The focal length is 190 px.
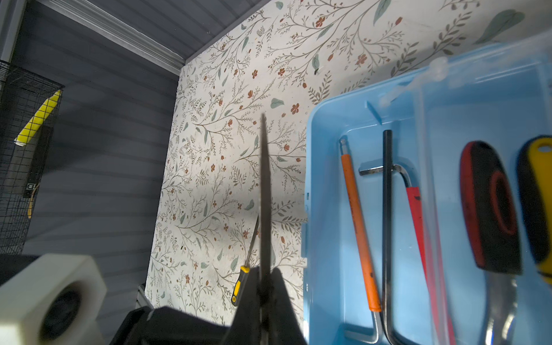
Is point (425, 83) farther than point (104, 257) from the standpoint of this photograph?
No

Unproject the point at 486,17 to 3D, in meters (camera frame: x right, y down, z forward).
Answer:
(0.196, -0.135, 0.190)

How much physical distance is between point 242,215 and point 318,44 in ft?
0.980

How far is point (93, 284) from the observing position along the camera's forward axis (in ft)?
0.314

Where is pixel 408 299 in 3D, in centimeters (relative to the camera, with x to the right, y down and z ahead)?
(12.7, 11.4, 19.6)

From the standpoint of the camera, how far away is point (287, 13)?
358 mm

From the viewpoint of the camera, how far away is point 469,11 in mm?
197

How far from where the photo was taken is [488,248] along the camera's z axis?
106mm

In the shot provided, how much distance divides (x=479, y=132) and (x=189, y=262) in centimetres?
52.5

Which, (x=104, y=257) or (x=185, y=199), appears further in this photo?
(x=104, y=257)

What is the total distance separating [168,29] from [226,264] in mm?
640

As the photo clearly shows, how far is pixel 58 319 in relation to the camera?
7.9cm

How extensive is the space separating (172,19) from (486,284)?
0.758 m

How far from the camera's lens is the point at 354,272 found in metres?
0.227

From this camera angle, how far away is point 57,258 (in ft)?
0.263

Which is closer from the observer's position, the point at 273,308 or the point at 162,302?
the point at 273,308

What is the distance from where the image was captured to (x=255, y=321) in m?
0.062

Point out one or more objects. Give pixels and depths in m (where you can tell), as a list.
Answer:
- light blue box (329,209): 0.231 m
- red-and-black handle (491,206): 0.107 m
- smaller yellow-and-black screwdriver (240,284)
